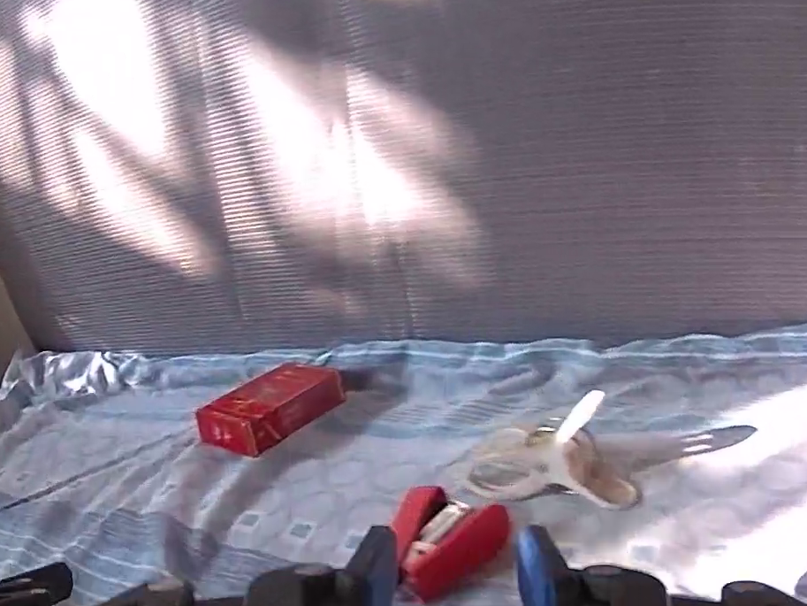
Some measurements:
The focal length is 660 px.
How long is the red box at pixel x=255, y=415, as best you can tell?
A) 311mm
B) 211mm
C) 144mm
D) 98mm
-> D
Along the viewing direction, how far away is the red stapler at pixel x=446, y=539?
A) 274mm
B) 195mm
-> A
